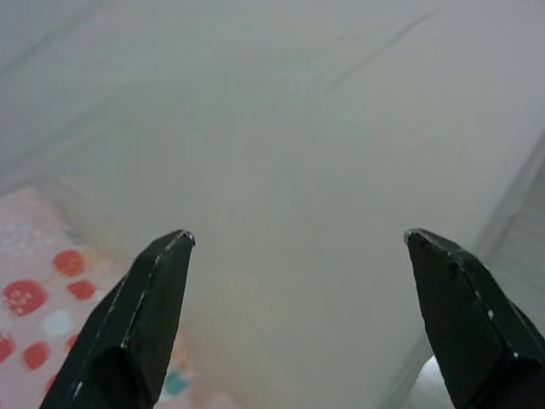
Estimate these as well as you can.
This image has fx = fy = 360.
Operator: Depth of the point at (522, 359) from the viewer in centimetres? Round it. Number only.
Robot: 6
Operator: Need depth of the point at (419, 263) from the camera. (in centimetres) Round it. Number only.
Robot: 10
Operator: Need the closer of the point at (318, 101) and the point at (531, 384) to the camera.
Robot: point at (531, 384)
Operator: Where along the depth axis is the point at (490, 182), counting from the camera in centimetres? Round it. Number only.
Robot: 44
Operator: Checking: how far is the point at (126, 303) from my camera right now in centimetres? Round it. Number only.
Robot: 7
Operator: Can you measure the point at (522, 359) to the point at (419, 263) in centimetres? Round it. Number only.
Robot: 4
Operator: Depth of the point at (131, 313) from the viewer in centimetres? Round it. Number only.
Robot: 7
